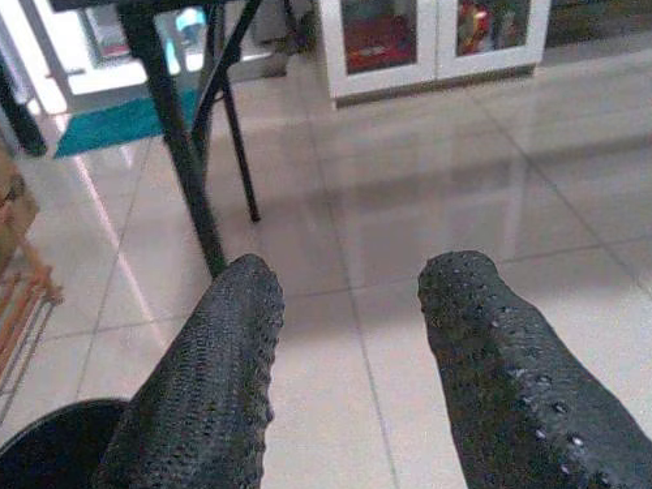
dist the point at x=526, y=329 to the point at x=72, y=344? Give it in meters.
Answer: approximately 1.119 m
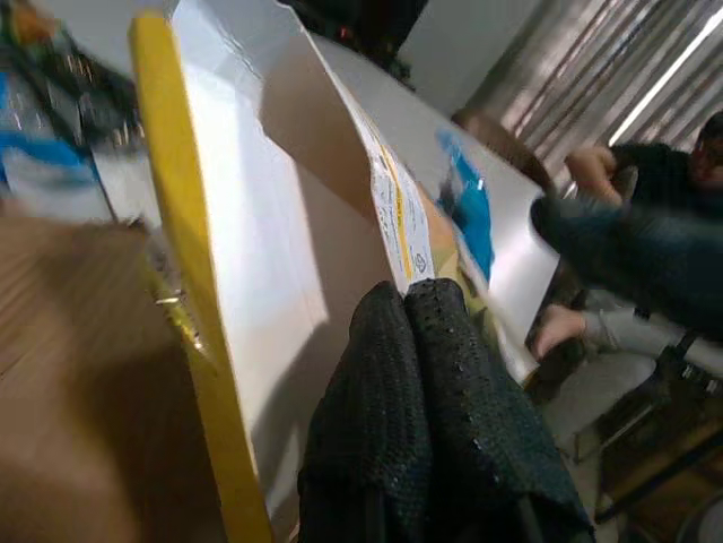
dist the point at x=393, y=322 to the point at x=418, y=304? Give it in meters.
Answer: approximately 0.010 m
